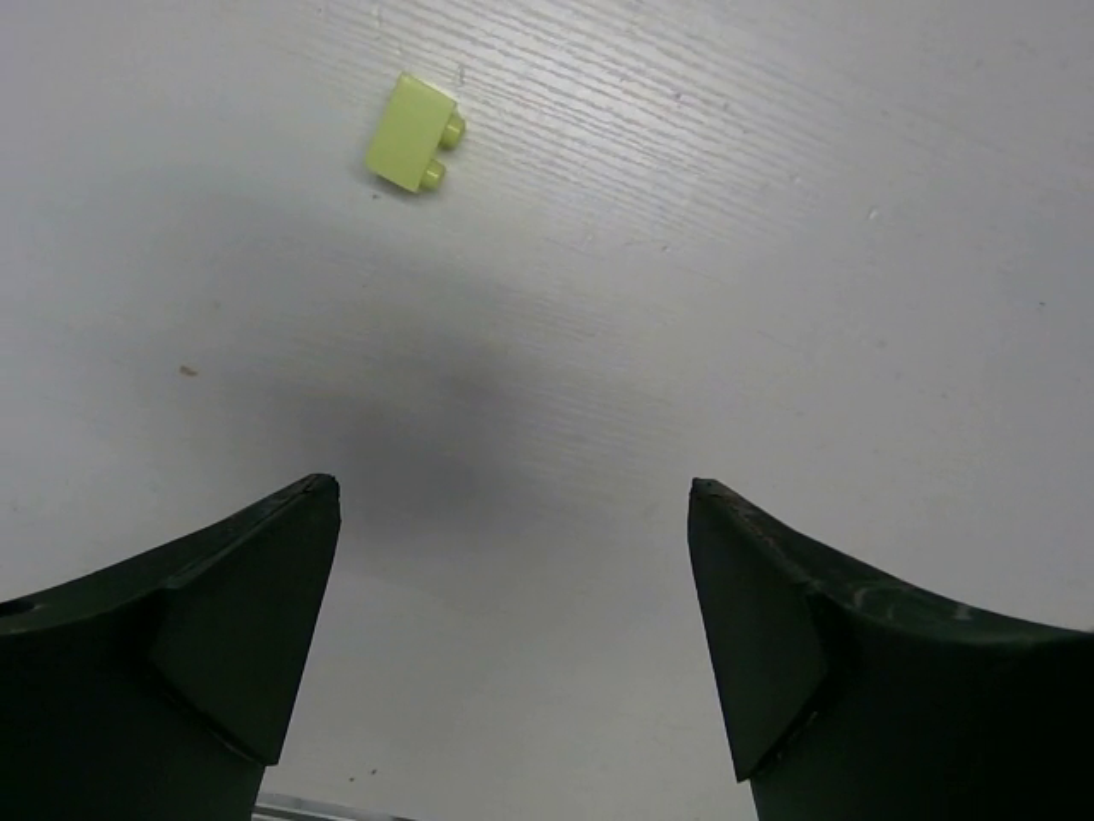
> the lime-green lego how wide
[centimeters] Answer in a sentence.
I'd put it at 2 centimetres.
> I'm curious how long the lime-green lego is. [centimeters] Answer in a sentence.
I'd put the lime-green lego at 3 centimetres.
